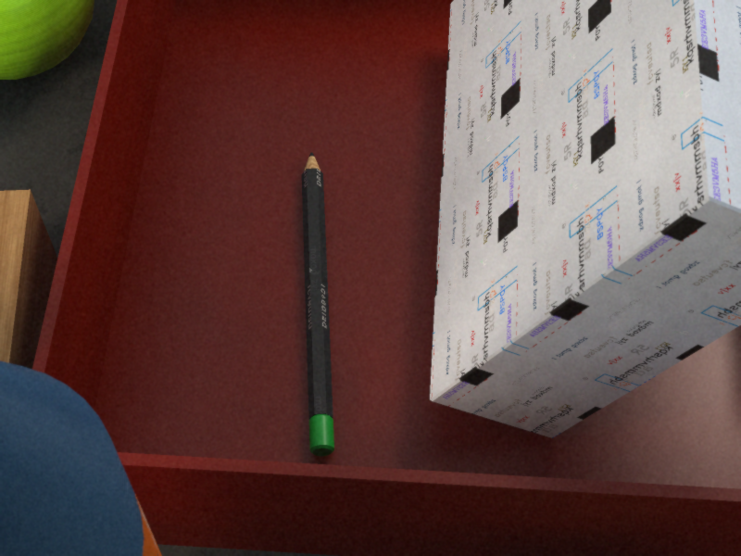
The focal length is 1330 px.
Pick the nearer of point <208, 416> and point <692, 16>. Format: JSON
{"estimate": "point <692, 16>"}

Pick the nearer of the pencil at <317, 311> and point <597, 278>. Format: JSON
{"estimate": "point <597, 278>"}

How far away does point <190, 414> sit from the point where this was shot? Report lengths in cm. A rough figure will do. Format: JSON
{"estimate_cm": 54}

Find the depth of point <735, 433>. Report lengths in cm. A rough figure will do. Format: JSON
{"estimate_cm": 53}

What's the camera's distance to point <236, 168>? Report lengths in cm. A rough figure will do. Format: JSON
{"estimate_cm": 60}

What's the camera depth reading for point <137, 18>? Report lengths in cm. A rough figure will do. Format: JSON
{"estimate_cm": 58}

